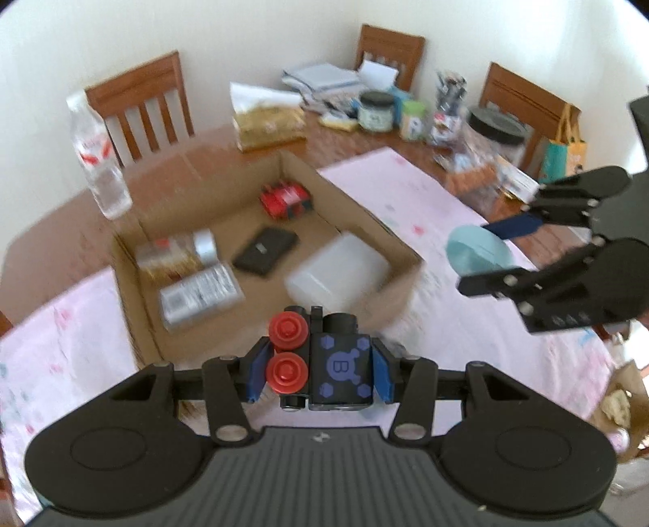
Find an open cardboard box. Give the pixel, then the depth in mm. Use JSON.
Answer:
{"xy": [365, 219], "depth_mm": 304}

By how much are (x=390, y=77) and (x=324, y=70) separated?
0.297 metres

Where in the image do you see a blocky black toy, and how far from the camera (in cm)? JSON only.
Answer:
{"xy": [343, 365], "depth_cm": 13.2}

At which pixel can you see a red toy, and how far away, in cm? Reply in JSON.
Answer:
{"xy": [286, 198], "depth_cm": 36.5}

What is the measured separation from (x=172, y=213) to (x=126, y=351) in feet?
0.564

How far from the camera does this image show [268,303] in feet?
0.990

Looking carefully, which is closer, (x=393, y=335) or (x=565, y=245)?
(x=393, y=335)

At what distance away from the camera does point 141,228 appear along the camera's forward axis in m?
0.314

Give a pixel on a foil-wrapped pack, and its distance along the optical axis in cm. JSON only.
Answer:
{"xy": [198, 296], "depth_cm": 28.8}

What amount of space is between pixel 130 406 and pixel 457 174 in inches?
19.30

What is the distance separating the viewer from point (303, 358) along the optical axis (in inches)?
5.25

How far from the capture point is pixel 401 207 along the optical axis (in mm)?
421

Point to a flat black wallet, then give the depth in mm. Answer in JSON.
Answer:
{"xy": [265, 251], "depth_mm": 333}

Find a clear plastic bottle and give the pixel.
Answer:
[101,162]

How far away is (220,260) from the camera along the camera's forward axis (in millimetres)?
342

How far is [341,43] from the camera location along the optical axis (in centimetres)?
125.1

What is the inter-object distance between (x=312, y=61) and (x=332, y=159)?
3.617ft

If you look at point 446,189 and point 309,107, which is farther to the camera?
point 309,107

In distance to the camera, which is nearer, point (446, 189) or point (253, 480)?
point (253, 480)

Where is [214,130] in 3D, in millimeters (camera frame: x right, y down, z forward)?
(-243, -299, 599)

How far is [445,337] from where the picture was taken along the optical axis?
293 millimetres

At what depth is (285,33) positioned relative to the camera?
1.067 metres

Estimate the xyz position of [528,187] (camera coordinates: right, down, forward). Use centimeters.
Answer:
(34.3, -13.1, 41.4)
